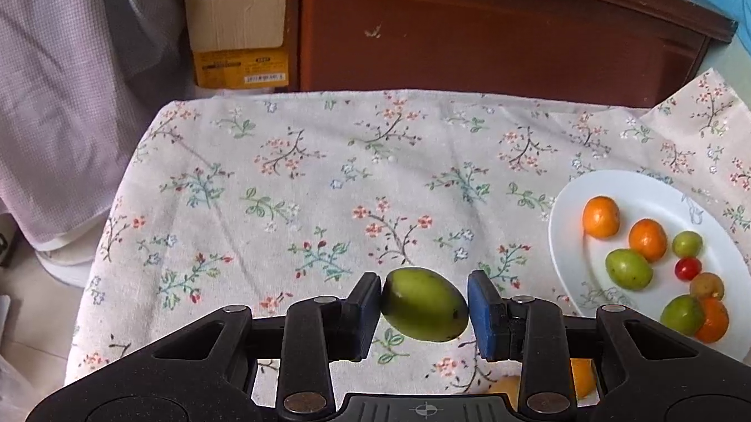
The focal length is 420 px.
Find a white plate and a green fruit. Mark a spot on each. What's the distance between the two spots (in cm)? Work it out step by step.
White plate: pixel (579, 255), depth ≈ 27.9 cm
Green fruit: pixel (419, 301), depth ≈ 14.1 cm
Gap in the image plane ≈ 11.2 cm
Depth gap = 27.9 - 14.1 = 13.8 cm
Total distance = sqrt(gap in the image plane^2 + depth gap^2) = sqrt(11.2^2 + 13.8^2) = 17.8 cm
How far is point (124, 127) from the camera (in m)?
0.391
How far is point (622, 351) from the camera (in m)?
0.075
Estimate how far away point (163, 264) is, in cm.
22.1
